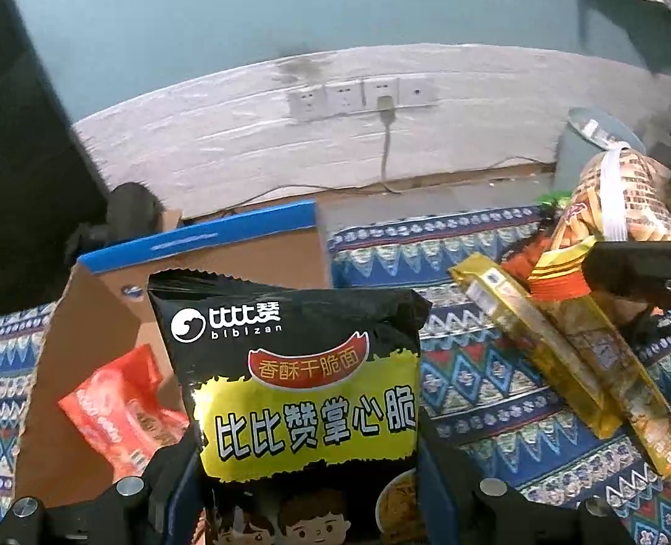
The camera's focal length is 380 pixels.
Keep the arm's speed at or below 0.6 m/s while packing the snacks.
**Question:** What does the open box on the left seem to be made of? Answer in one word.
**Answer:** Cardboard

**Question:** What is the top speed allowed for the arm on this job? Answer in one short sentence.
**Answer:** The arm may move at up to 0.6 m/s.

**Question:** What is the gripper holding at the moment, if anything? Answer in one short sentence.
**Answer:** It is holding a black and yellow snack packet.

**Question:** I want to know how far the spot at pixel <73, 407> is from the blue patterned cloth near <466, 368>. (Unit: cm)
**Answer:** around 32.1 cm

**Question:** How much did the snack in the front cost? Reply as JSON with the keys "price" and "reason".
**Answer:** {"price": null, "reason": "The photo does not show what it cost, so I can't tell."}

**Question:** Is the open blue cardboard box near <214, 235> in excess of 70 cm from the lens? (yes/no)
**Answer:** no

